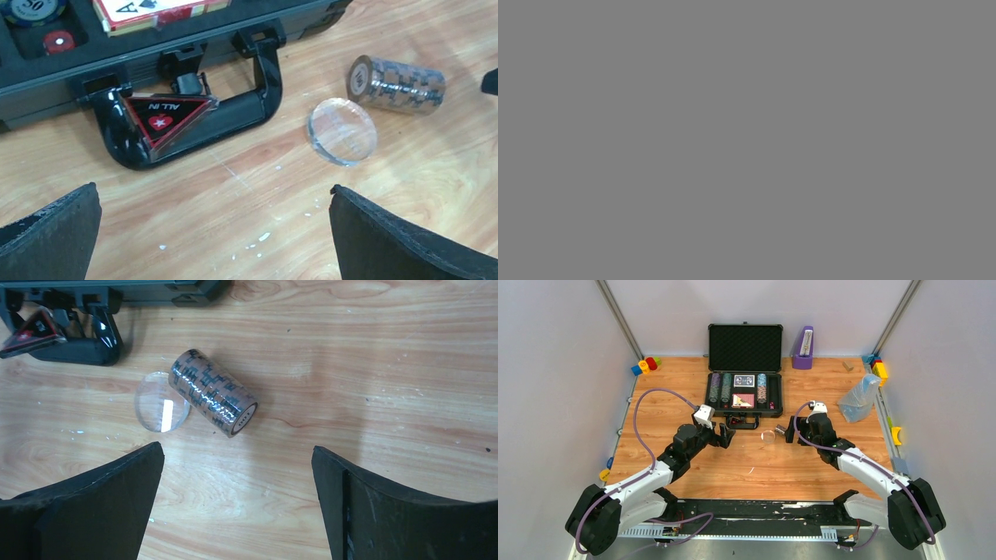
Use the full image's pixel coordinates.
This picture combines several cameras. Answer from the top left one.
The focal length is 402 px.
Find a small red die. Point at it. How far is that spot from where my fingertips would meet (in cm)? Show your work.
Where the fingertips would meet: at (215, 194), depth ≈ 14.9 cm
Small red die: at (58, 41), depth ≈ 24.7 cm
Forward = object depth - fingertip depth = 24.7 - 14.9 = 9.8 cm
Right of the fingertips ≈ -9.8 cm
Down from the fingertips ≈ -8.4 cm
Total distance = √(forward² + right² + down²) = √(9.8² + (-9.8)² + (-8.4)²) = 16.2 cm
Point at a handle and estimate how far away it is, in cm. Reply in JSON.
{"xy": [227, 118], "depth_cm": 28.1}
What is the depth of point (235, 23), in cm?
27.9
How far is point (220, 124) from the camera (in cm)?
27.9
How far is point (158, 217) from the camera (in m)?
0.265
